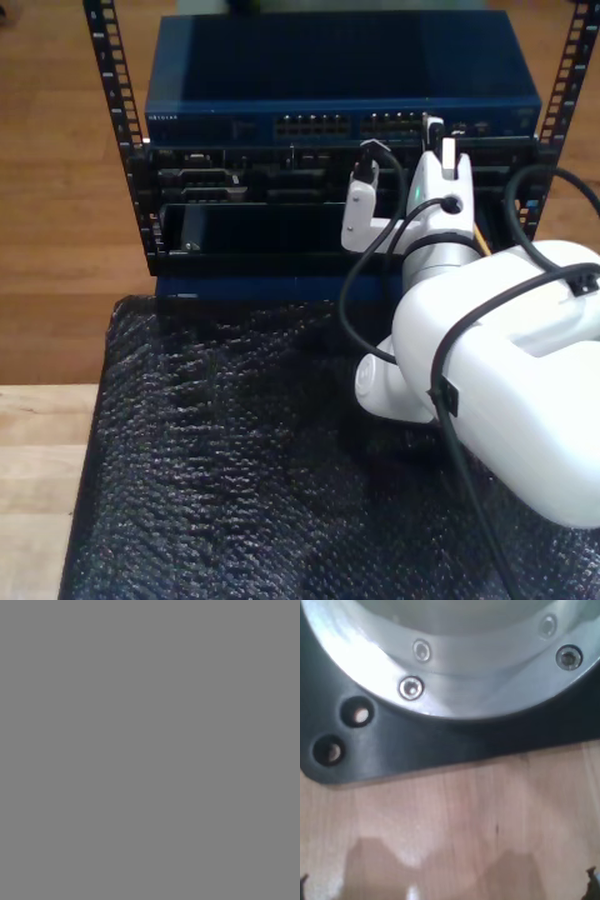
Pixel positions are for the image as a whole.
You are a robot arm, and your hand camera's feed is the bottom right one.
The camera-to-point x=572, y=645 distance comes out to 161mm.
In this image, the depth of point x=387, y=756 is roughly 173mm.
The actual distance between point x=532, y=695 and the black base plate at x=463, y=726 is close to 27mm.
